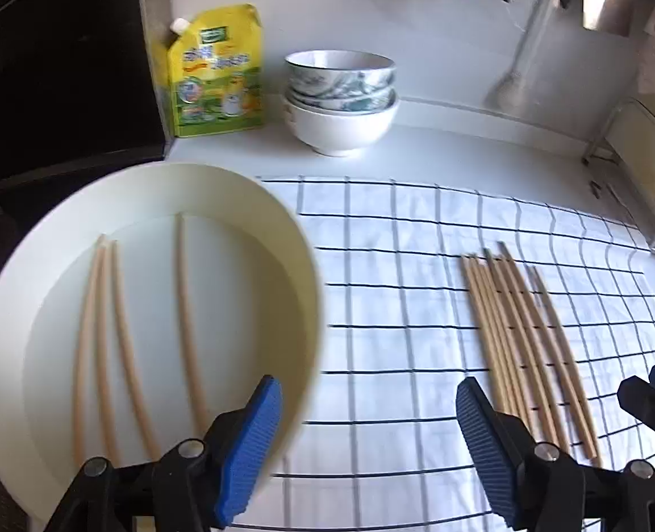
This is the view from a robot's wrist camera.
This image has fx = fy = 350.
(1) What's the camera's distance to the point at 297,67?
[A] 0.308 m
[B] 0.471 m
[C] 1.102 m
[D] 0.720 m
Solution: A
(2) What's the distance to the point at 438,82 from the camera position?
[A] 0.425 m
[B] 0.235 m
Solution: A
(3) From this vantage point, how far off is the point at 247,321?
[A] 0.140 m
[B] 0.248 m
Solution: B
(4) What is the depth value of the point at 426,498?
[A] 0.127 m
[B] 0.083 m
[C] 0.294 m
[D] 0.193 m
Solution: D
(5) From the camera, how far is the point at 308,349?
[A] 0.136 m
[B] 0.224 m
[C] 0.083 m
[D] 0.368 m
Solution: B
